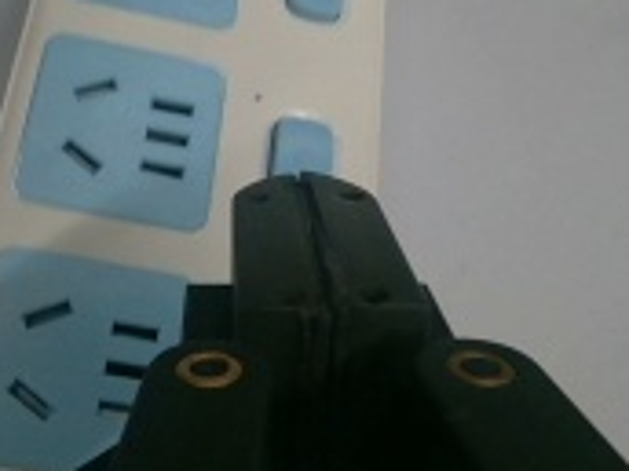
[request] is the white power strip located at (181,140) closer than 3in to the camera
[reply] no
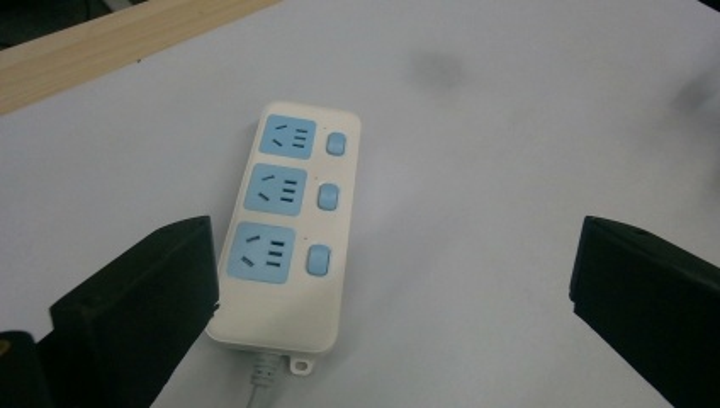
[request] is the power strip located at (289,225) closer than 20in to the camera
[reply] yes
